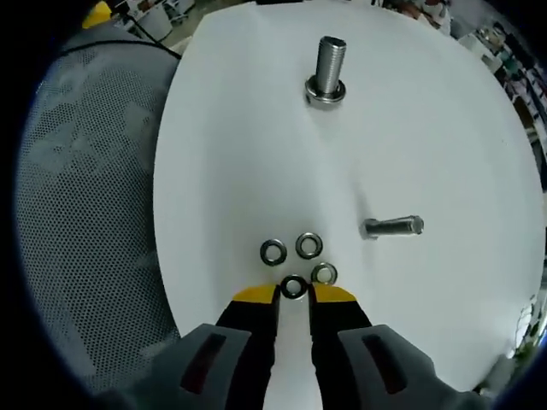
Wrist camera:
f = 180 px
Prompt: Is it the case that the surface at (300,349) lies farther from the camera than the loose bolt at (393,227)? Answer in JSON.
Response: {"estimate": true}

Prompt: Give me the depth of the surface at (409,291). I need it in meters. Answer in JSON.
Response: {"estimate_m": 0.121}

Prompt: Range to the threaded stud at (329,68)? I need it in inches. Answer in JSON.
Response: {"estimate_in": 4.1}

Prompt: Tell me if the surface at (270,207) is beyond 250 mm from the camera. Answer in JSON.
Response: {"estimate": false}

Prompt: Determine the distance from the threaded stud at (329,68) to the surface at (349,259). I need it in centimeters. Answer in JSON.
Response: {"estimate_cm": 14.7}

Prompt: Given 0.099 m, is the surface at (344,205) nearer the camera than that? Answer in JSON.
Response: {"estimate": false}

